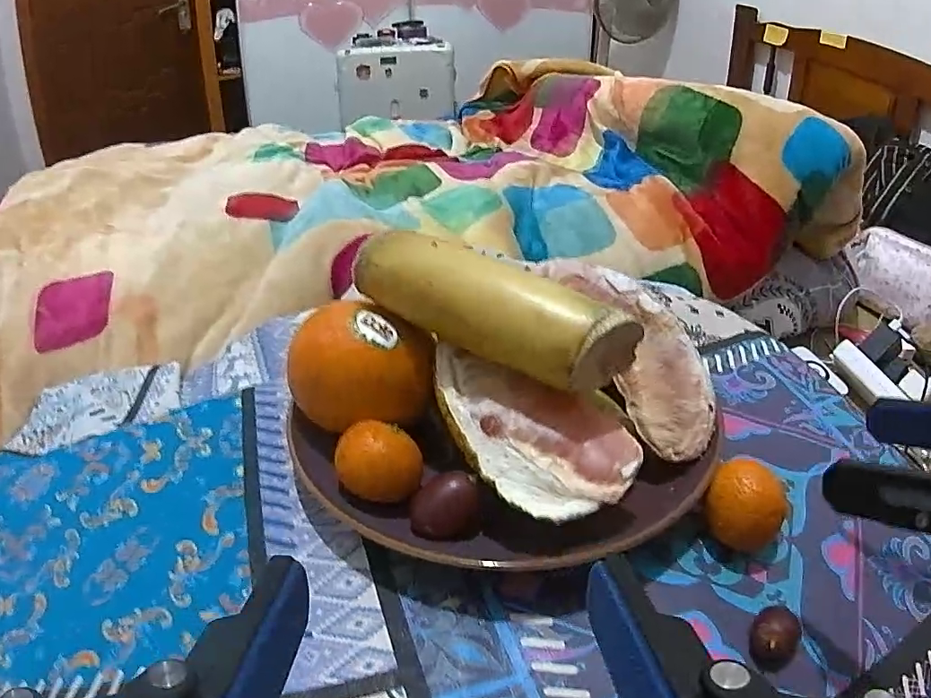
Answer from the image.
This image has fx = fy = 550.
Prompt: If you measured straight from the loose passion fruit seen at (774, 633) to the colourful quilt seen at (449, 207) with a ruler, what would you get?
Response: 50.8 cm

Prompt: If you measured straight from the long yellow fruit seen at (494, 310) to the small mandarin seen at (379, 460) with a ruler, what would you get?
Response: 6.6 cm

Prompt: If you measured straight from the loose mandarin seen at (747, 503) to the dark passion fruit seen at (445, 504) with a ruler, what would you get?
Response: 11.2 cm

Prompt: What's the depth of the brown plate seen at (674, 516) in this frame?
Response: 18.2 cm

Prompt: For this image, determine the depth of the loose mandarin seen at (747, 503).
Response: 18.3 cm

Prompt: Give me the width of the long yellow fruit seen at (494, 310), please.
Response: 3.7 cm

